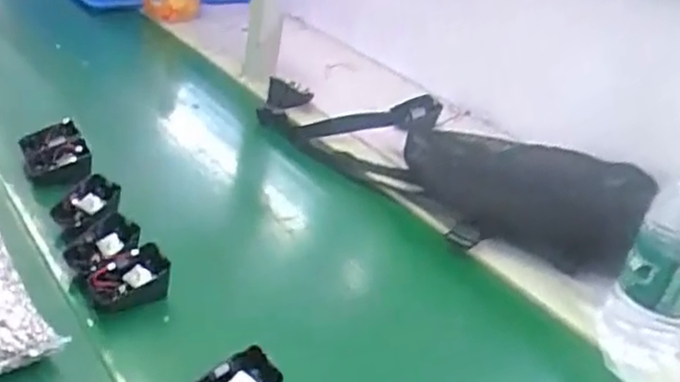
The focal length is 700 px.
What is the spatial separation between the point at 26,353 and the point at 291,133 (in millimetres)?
511

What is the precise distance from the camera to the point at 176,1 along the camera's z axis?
4.241 feet

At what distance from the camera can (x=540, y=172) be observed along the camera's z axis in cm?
87.6

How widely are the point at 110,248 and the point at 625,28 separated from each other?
3.156ft

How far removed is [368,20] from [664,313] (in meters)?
0.812

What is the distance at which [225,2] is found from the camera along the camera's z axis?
1.416m

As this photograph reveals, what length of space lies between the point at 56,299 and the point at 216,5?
91.7 cm

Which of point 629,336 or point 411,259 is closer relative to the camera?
point 629,336

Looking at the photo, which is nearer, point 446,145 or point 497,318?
point 497,318

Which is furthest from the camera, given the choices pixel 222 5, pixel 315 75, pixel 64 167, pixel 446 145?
pixel 222 5

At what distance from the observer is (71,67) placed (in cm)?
142.6

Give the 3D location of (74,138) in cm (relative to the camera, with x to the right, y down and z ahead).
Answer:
(-29.9, -5.9, 76.3)

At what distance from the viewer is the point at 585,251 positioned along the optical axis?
0.774m

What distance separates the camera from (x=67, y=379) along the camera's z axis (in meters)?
0.517

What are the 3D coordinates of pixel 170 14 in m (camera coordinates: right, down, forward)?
(-0.307, -0.320, 1.235)

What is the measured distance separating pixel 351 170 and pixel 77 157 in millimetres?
331

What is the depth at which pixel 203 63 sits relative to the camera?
1050 millimetres

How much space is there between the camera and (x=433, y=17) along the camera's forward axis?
1274mm

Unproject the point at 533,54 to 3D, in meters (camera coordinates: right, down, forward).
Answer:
(0.353, -0.252, 1.330)

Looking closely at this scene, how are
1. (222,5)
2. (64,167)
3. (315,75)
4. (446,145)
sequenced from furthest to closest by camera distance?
(222,5), (315,75), (446,145), (64,167)

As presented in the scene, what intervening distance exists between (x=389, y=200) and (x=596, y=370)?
0.974 feet

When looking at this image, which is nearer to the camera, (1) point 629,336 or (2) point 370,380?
(1) point 629,336

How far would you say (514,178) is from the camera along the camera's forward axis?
34.09 inches
